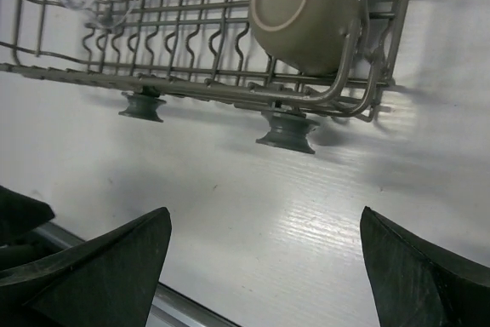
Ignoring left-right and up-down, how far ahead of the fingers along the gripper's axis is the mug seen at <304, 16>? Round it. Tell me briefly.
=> Approx. 0.10 metres.
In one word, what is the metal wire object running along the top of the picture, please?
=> Rack
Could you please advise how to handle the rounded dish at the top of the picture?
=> Grip it gently and lift upward
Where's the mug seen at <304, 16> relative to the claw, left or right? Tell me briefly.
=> right
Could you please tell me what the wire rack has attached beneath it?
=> Two grey wheels
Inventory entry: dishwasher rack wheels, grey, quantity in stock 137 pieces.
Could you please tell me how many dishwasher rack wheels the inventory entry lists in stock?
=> 137 pieces
